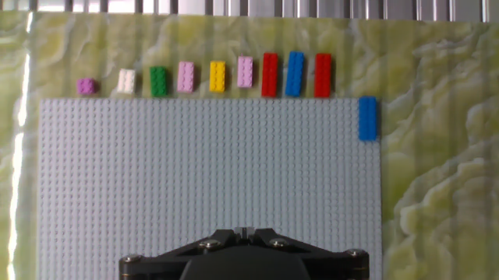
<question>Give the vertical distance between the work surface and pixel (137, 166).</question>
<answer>0.000 metres.</answer>
